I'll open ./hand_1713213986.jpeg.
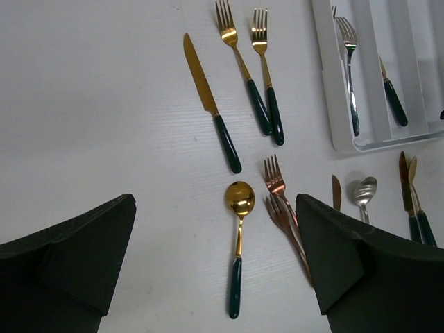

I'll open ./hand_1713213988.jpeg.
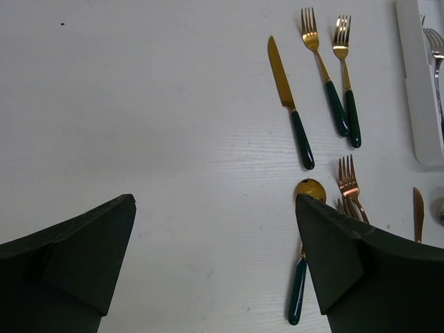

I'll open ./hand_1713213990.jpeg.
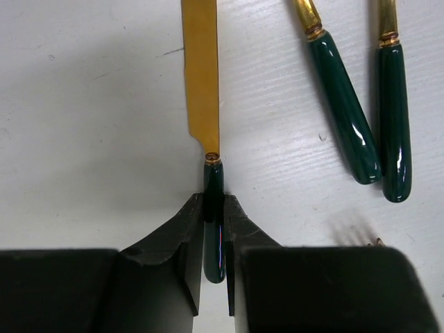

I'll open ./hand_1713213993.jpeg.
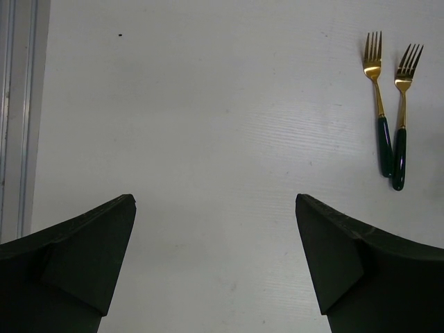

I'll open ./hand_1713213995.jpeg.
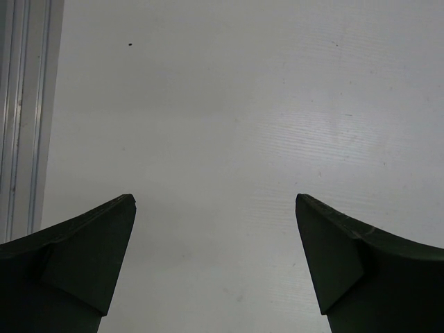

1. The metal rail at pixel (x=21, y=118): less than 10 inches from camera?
no
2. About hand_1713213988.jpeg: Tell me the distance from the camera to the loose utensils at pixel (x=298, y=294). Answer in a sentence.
Measured from the camera, the loose utensils at pixel (x=298, y=294) are 13.1 inches away.
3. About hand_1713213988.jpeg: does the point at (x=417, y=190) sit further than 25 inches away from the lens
no
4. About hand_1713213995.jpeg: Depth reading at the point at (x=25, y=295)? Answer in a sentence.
The point at (x=25, y=295) sits 2.7 inches from the camera.
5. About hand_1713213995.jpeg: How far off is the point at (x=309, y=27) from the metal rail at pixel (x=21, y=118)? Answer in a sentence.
The estimated distance from the point at (x=309, y=27) to the metal rail at pixel (x=21, y=118) is 16.3 inches.
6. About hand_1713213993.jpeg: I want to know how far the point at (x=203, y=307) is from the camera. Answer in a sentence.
The camera depth at the point at (x=203, y=307) is 14.6 inches.
